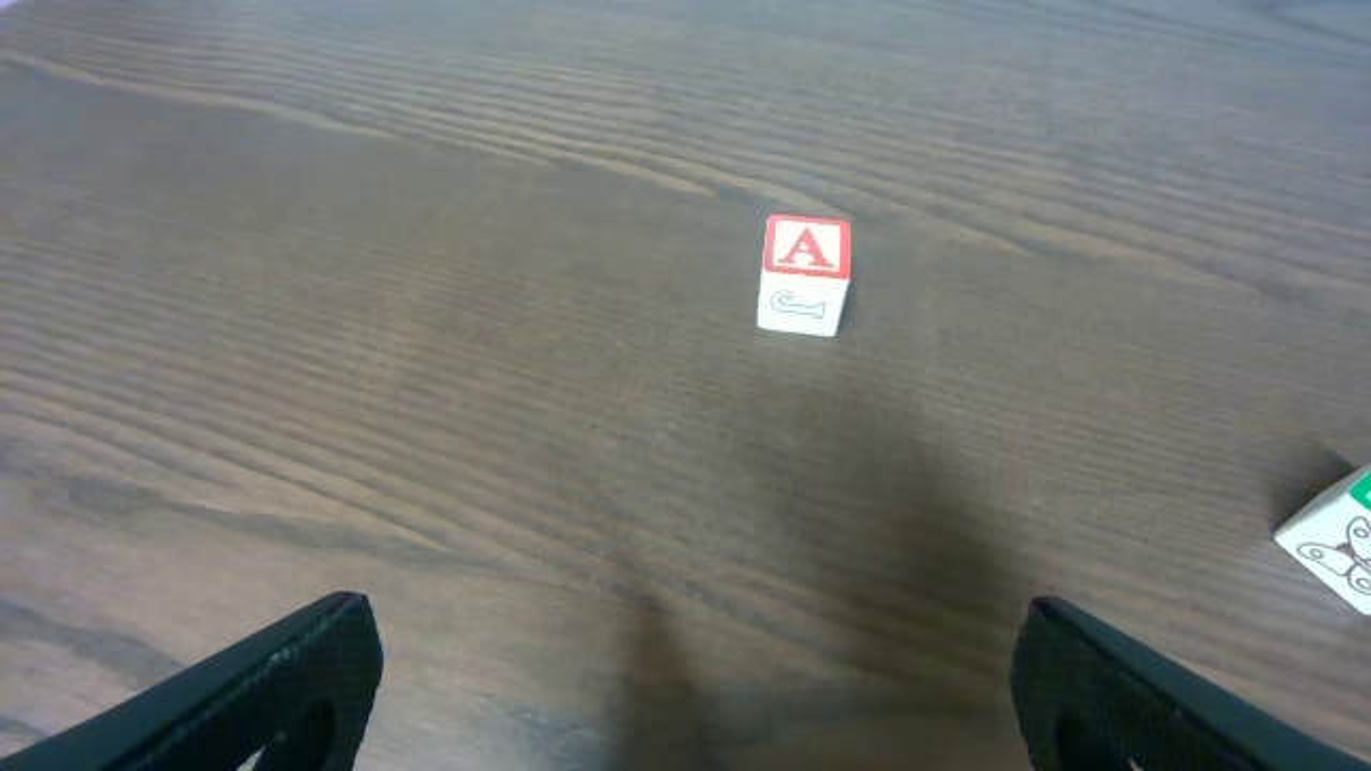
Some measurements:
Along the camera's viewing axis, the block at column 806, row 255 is 24.0 centimeters out.
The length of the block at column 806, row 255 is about 4.2 centimeters.
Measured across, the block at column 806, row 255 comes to 2.9 centimeters.
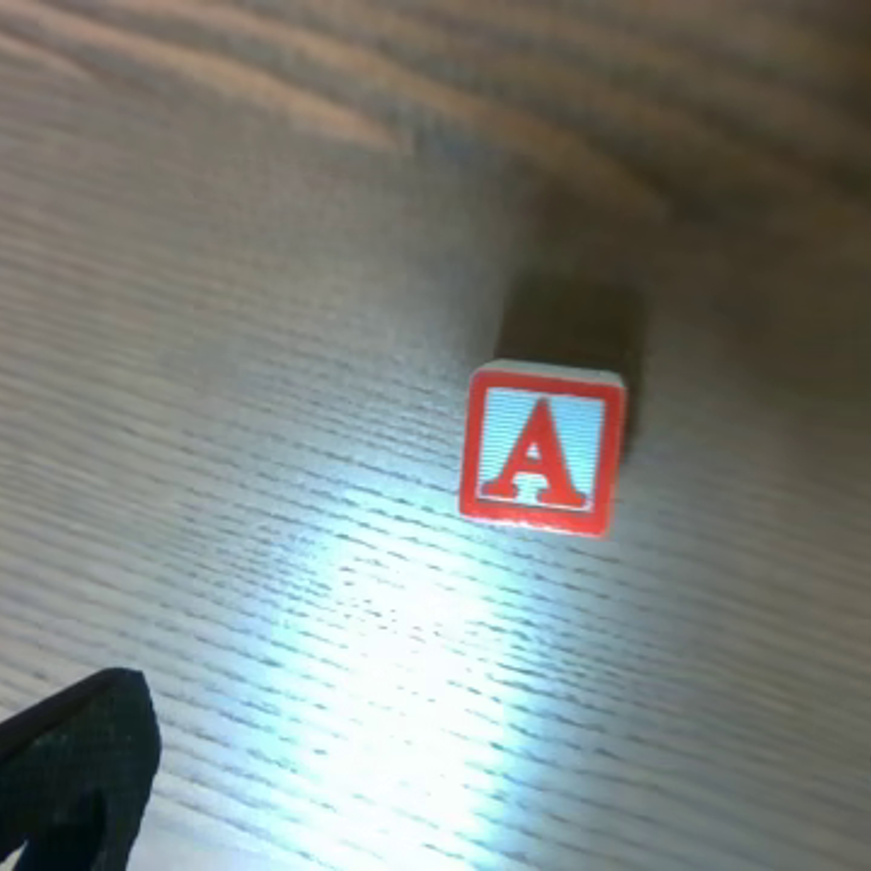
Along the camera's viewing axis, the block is 14.9 centimeters out.
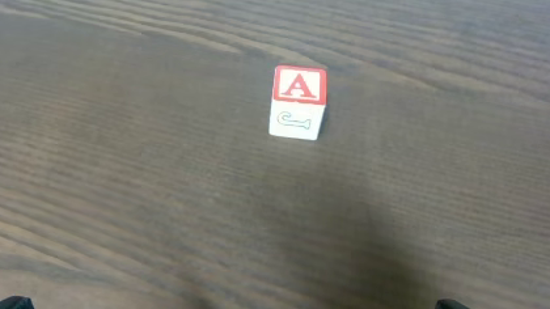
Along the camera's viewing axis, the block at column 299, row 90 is 24.0 centimeters out.
